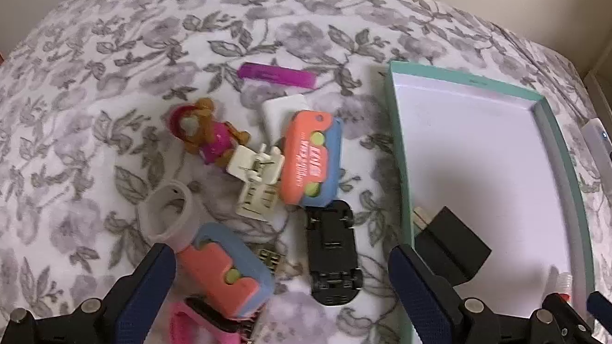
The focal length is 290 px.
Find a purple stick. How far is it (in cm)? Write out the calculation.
Location: (279, 76)
Endpoints: (237, 69), (316, 82)
Apparent span = sqrt((316 - 237)^2 + (82 - 69)^2) = 80 px
Actual span ≈ 8.3 cm
Depth = focal length * actual span / apparent span = 290 * 8.3 / 80 = 30.1 cm
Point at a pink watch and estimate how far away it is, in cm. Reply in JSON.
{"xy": [207, 342], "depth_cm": 17.4}
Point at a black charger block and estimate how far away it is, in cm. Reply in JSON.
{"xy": [450, 241], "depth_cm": 16.0}
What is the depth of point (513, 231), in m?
0.193
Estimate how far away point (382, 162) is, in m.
0.237
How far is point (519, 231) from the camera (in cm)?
19.2
